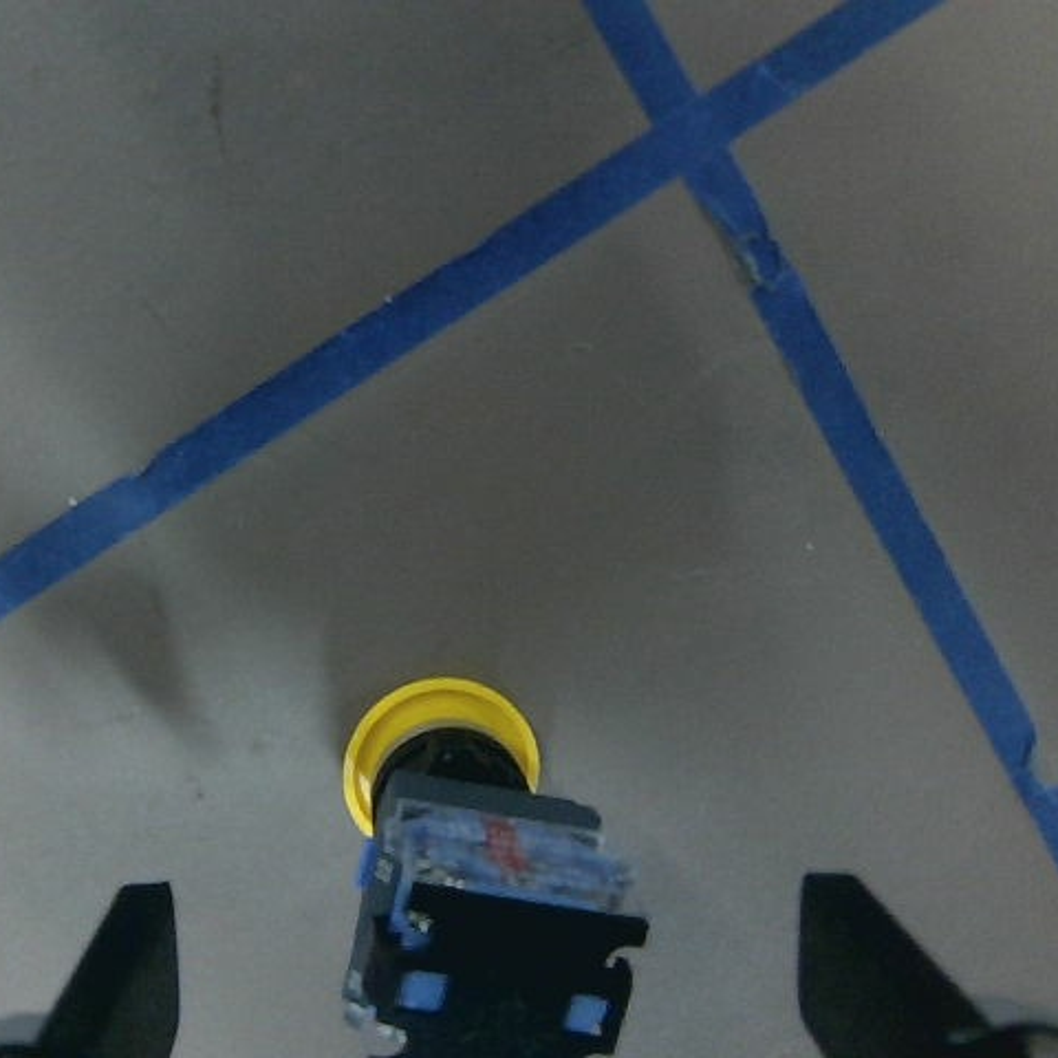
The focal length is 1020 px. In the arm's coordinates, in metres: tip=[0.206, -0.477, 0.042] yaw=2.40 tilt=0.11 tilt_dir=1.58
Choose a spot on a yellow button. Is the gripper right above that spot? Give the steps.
Yellow button: pixel (378, 735)
Spot straight below the gripper: (479, 899)
Error right in the image ≈ -0.014 m
Error up in the image ≈ 0.011 m
Image right, in the arm's axes = (cos(yaw), sin(yaw)) = (cos(2.40), sin(2.40)) = (-0.737, 0.675)
Image up, in the arm's axes = (-sin(yaw), cos(yaw)) = (-0.675, -0.737)
Move = error right × image right + error up × image up = -0.014 × (-0.737, 0.675) + 0.011 × (-0.675, -0.737) = (0.003, -0.018) m
Target = tip + move = (0.206, -0.477) + (0.003, -0.018) = (0.209, -0.495) m
Length of the move = √(0.003² + (-0.018)²) = 0.018 m
Lined up (within 0.02 m)? 0.018 < 0.02, so yes
